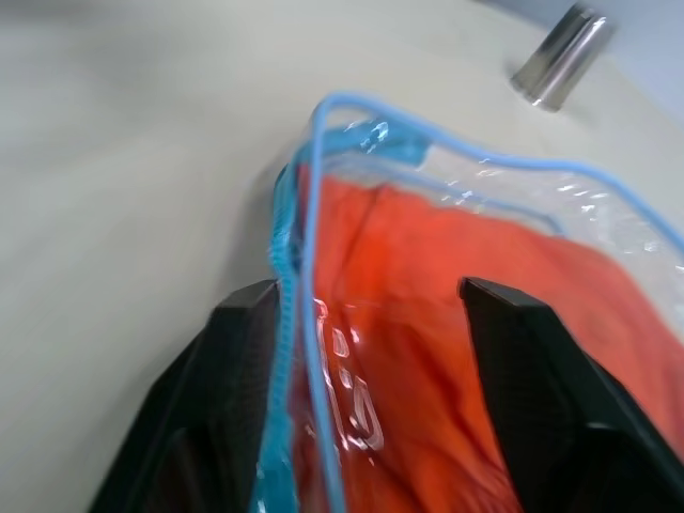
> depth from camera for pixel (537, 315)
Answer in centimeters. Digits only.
7.4
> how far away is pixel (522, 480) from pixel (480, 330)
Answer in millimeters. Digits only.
31
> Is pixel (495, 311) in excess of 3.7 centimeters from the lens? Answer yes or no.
Yes
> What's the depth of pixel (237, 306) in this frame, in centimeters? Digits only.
7.6
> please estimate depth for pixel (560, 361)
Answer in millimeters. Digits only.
65
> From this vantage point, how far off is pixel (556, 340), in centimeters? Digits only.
6.9
